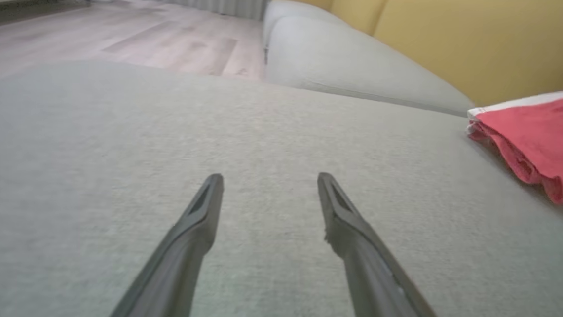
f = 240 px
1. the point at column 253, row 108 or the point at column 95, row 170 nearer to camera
the point at column 95, row 170
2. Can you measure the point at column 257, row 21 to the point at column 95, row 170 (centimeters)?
351.5cm
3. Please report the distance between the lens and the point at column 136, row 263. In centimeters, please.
12.6cm
